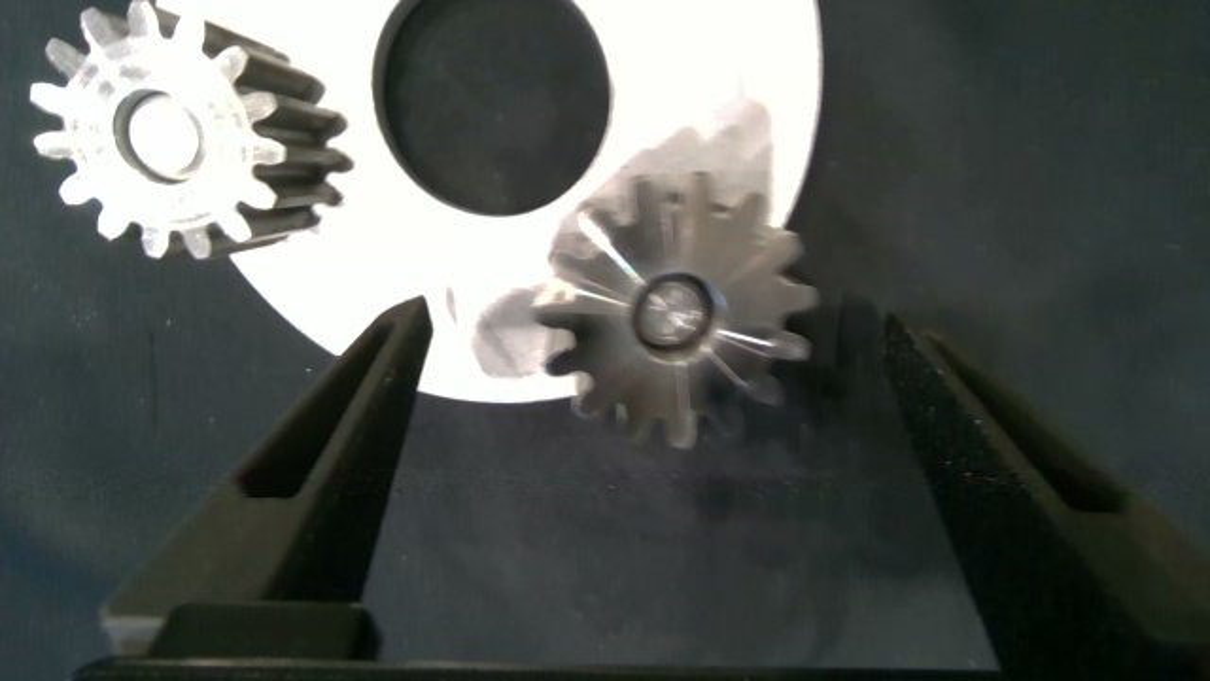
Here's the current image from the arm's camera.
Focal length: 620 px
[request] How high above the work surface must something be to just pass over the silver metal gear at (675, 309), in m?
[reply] 0.045 m
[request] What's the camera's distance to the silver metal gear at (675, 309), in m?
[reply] 0.109 m
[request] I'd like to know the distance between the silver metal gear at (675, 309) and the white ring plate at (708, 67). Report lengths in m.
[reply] 0.059 m
